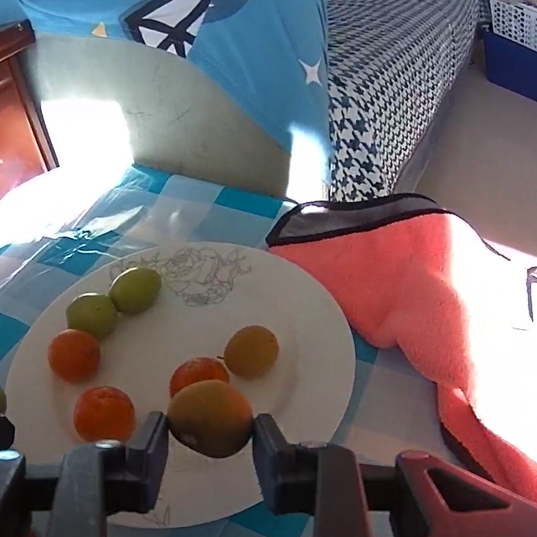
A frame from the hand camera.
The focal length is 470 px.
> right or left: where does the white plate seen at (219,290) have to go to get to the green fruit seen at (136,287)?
Left
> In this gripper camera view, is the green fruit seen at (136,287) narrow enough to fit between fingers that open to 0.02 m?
No
